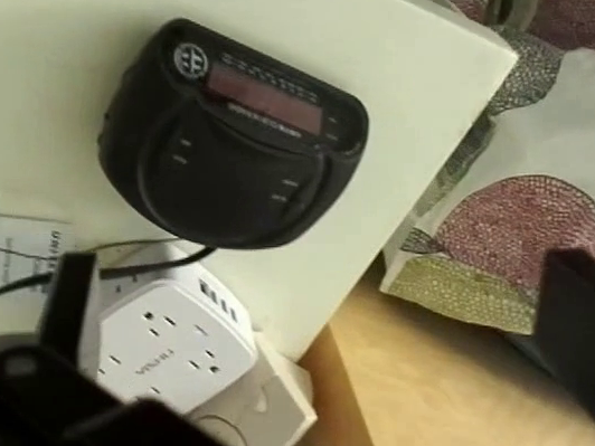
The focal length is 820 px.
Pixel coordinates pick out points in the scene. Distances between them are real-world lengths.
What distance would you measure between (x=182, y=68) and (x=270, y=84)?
0.165ft

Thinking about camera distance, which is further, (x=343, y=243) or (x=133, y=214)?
(x=343, y=243)

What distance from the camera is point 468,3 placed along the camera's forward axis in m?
0.738

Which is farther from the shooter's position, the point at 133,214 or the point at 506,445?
the point at 506,445

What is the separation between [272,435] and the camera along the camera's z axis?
525 millimetres

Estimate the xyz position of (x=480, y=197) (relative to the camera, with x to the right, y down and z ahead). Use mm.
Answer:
(131, -20, 633)

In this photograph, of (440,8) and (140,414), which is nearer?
(140,414)

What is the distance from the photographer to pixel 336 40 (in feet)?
1.482

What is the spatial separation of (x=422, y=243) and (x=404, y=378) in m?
0.111

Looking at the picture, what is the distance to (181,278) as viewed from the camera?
0.479 meters

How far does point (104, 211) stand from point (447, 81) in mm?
212

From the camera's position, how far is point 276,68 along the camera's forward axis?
1.415 feet

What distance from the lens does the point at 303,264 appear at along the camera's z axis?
1.751 feet

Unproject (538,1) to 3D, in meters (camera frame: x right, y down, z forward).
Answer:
(0.185, -0.174, 0.668)

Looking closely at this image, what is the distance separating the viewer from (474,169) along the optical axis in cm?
63.5

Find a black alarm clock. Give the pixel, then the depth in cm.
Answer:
[237, 139], 41.2 cm

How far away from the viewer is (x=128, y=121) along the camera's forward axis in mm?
405

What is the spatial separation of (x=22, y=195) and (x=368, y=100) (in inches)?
8.18
